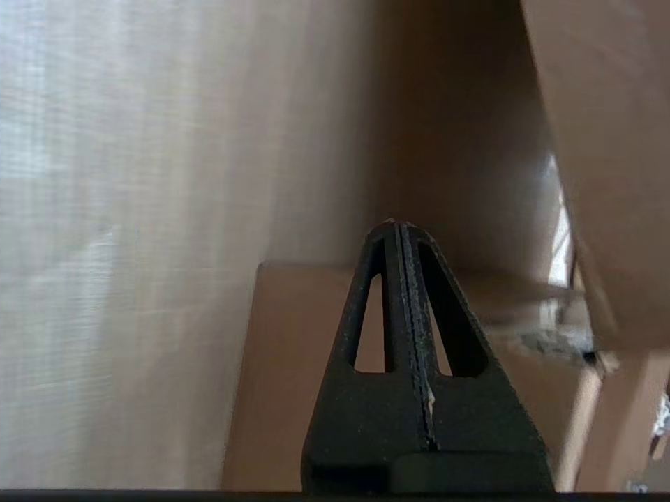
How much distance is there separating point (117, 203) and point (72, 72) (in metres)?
0.04

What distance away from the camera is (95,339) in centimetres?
15.2

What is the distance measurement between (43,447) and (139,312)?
0.05 m

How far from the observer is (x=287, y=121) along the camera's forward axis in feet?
0.70

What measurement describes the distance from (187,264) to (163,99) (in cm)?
6.1

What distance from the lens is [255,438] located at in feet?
0.63

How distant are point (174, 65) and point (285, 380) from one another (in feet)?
0.42

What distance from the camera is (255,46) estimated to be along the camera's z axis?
19.4 centimetres

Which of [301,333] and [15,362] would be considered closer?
[15,362]

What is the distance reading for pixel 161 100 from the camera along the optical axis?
6.42 inches

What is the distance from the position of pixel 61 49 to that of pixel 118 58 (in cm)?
1.7

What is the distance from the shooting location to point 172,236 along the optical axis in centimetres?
17.0

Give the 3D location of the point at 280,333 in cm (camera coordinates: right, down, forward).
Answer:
(-2.3, 3.5, 19.2)

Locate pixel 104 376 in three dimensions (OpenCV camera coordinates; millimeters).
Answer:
(-78, 42, 155)

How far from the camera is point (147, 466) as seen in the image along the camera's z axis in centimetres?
17.1

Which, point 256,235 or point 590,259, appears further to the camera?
point 256,235

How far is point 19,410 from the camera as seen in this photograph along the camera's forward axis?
0.450 ft

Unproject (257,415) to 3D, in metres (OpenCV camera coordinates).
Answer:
(-0.033, 0.070, 0.193)

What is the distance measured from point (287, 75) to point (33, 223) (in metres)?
0.12

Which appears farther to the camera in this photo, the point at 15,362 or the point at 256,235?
the point at 256,235

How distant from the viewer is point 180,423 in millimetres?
180
